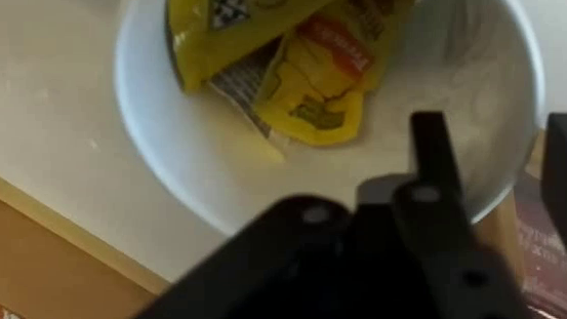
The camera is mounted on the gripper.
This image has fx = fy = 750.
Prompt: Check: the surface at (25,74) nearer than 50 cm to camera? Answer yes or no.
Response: Yes

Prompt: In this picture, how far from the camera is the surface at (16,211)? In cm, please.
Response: About 33.7 cm.

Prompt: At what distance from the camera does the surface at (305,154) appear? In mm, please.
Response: Roughly 186 mm from the viewpoint.

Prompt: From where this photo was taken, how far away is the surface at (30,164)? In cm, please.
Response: Roughly 33.2 cm.

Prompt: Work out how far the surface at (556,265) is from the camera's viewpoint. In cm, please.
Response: The camera is 24.0 cm from the surface at (556,265).

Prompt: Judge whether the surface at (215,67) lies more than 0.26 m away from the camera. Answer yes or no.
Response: No

